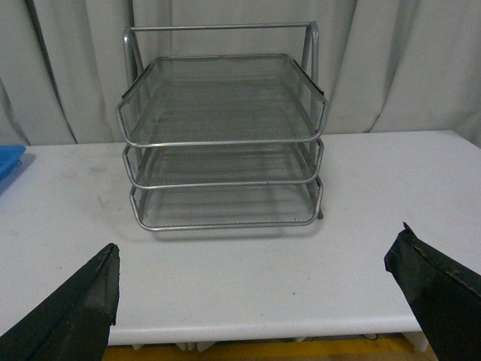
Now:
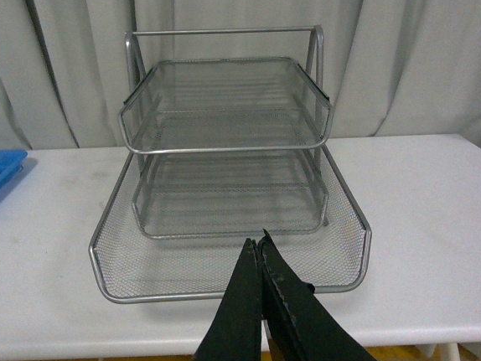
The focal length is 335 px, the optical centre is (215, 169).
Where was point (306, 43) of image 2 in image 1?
[301, 40]
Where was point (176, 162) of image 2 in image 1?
[173, 158]
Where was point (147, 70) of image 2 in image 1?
[144, 66]
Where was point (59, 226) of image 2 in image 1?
[58, 220]
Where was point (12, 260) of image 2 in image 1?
[12, 252]
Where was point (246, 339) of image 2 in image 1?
on the gripper
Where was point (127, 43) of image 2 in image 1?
[125, 38]
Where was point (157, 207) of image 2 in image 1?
[154, 201]
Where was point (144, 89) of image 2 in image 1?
[142, 83]
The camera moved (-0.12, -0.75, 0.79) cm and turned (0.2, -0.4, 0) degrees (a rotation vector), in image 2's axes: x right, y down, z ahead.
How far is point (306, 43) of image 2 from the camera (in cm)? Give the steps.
In image 1: (301, 40)
Lens distortion: small
Without the rotation = (301, 40) rotated by (-0.2, 0.4, 0) degrees = (303, 41)
Parallax in x = 303 − 306 = -3 px, too small to triangulate
Depth ≈ 62.7 cm
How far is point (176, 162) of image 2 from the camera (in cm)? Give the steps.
In image 1: (173, 158)
Lens distortion: small
Without the rotation = (173, 158) rotated by (-0.2, 0.4, 0) degrees = (175, 159)
Parallax in y = 159 − 162 = -3 px, too small to triangulate
Depth ≈ 67.5 cm
